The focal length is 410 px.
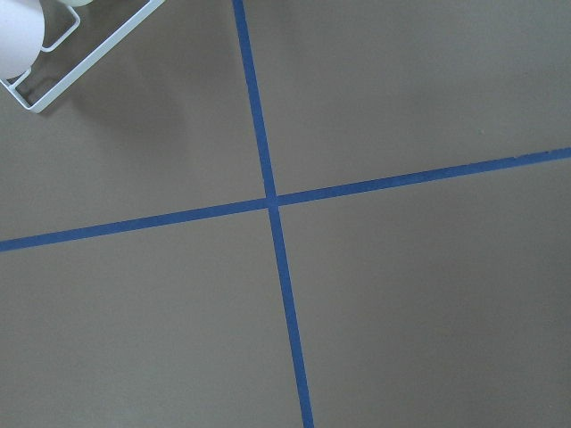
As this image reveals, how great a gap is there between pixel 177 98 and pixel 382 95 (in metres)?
0.19

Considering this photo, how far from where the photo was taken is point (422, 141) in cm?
38.8

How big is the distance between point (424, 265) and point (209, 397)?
0.775 feet

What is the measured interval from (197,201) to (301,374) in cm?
18.8

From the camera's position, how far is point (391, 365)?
0.39 metres

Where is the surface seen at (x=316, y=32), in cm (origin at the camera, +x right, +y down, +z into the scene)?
(2.8, -17.2, 38.8)

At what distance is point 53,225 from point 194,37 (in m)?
0.22

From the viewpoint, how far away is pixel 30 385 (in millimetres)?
387

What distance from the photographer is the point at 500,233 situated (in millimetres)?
389

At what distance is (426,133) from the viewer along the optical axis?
0.39 metres

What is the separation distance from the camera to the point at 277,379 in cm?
38.9

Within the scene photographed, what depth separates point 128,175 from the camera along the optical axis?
0.39m

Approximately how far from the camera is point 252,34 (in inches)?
15.25

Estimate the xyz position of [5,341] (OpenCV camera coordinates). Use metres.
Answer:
(-0.263, 0.118, 0.387)

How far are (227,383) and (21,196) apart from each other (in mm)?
260

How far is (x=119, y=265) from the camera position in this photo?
1.271ft

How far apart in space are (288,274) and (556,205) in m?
0.26

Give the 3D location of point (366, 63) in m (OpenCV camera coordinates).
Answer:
(0.075, -0.143, 0.388)
